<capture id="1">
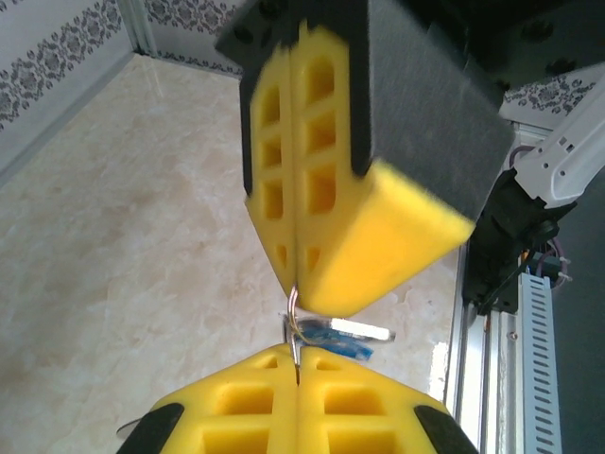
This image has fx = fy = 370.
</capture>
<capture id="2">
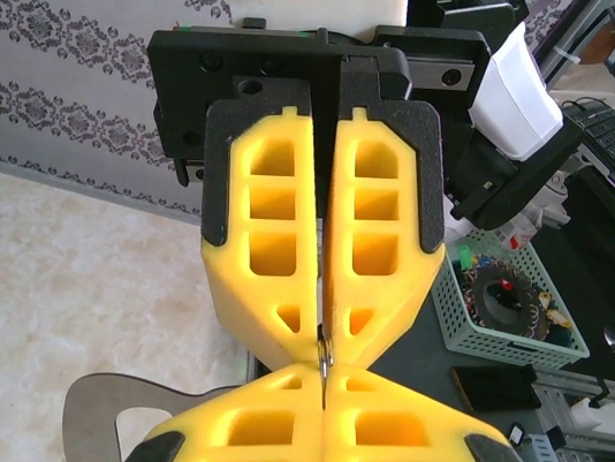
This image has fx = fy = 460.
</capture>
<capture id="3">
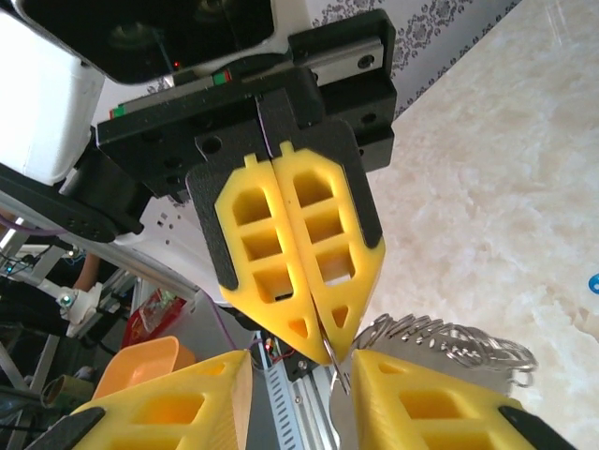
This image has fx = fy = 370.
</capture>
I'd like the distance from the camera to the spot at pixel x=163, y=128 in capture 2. 5.7 inches.
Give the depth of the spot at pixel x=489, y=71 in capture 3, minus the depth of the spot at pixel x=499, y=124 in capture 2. 12.3 inches.
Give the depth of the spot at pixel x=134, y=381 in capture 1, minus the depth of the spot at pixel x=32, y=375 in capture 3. -110.4 inches.
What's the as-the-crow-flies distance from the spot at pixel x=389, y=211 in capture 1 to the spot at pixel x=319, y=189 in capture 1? 0.7 inches.
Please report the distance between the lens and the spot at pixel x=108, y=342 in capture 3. 96.6 inches.
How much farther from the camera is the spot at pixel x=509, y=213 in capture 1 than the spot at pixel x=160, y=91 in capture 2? 12.4 inches.
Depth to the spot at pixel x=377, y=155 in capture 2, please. 4.5 inches.
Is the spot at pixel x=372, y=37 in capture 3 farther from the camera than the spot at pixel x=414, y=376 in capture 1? No.
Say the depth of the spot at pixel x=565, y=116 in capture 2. 15.1 inches.
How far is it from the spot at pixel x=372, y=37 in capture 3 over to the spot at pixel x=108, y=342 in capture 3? 110.3 inches.
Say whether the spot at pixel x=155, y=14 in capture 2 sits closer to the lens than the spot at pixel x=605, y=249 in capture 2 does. Yes.
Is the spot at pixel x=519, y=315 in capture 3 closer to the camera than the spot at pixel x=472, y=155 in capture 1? No.
